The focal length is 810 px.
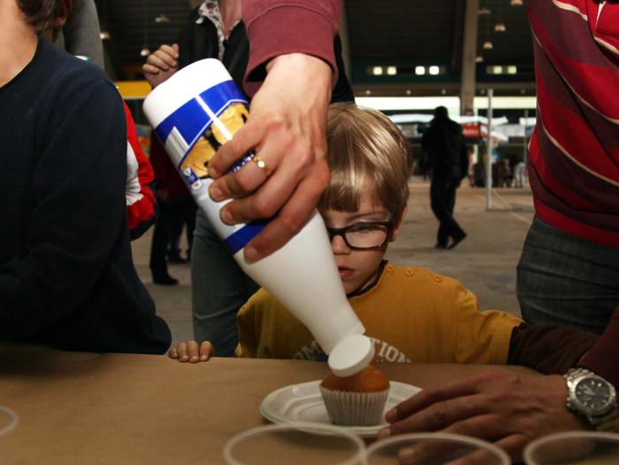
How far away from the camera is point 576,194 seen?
57.6 inches

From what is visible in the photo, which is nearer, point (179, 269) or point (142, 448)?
point (142, 448)

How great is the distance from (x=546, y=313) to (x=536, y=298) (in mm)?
35

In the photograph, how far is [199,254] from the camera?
229 centimetres

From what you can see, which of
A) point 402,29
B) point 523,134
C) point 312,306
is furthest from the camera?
point 523,134

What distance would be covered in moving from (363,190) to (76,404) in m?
0.68

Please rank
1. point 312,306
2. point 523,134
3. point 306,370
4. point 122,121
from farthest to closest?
point 523,134
point 122,121
point 306,370
point 312,306

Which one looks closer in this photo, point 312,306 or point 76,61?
point 312,306

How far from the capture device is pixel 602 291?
4.86 ft

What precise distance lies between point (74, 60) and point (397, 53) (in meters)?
10.6

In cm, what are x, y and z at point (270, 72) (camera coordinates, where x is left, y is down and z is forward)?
(4, -18, 90)

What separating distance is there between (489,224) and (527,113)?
5.30 feet

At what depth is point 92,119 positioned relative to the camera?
1.43m

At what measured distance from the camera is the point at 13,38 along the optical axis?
1.49 meters

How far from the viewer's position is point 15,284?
128cm

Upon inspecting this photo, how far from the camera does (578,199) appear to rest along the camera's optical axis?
4.80 feet

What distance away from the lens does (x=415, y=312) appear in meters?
1.59

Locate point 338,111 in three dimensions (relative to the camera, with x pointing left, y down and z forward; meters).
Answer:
(-0.06, -0.25, 1.65)

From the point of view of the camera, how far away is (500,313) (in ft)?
4.95

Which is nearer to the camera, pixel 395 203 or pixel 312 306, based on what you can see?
pixel 312 306

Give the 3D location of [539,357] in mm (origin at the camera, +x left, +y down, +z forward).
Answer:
(-359, 195, 1250)

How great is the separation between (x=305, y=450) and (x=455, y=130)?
7.40m

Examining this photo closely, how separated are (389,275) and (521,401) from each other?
0.83 meters
